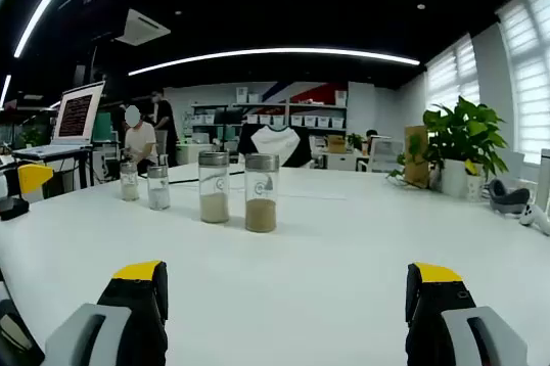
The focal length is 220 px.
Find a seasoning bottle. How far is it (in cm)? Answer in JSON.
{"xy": [263, 166], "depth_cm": 31.6}
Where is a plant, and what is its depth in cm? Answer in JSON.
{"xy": [463, 135], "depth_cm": 51.3}
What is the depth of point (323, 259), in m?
0.255
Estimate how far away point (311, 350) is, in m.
0.114
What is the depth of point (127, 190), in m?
0.390
